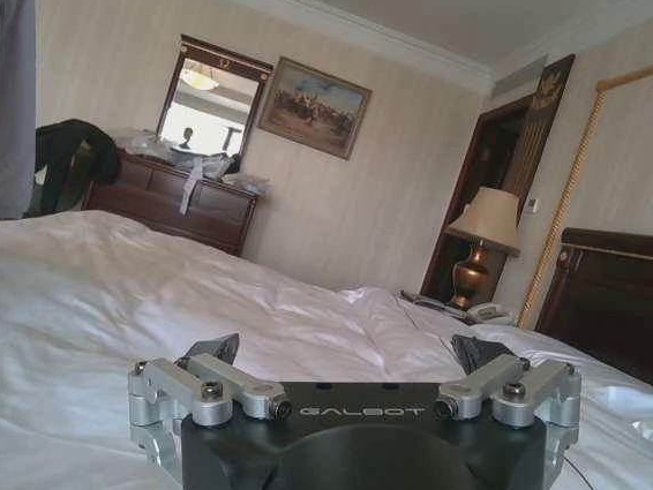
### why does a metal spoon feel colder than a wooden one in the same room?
metal conducts heat away from your hand faster than wood does.

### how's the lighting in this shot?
fairly dim and soft

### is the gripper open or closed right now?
it's open, with its two fingers spread wide apart.

### How much further away from here is the spot at pixel (x=357, y=22) than the white duvet near (x=100, y=294) in m? Digits only.
2.87

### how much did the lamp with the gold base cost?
can't tell from a photo

